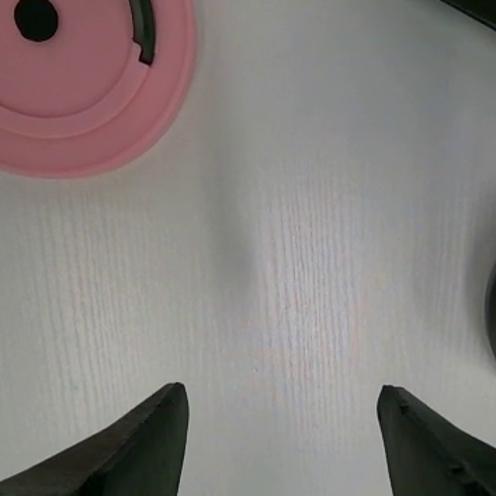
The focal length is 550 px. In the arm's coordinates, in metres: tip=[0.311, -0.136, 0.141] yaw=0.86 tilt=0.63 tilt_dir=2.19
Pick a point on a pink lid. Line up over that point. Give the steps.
Pink lid: pixel (49, 82)
Spot straight below the gripper: (245, 302)
Error right in the picture: about -0.081 m
Error up in the picture: about 0.097 m
Picture right, in the arm's axes = (cos(yaw), sin(yaw)) = (cos(0.86), sin(0.86)) = (0.652, 0.758)
Picture up, in the arm's axes = (-sin(yaw), cos(yaw)) = (-0.758, 0.652)
Move = error right * picture right + error up * picture up = -0.081 * (0.652, 0.758) + 0.097 * (-0.758, 0.652) = (-0.126, 0.002) m
Goal = tip + move = (0.311, -0.136) + (-0.126, 0.002) = (0.185, -0.134) m
Distance to move = sqrt((-0.126)^2 + 0.002^2) = 0.126 m
Lined up before the move (within 0.02 m)? 0.126 >= 0.02, so no
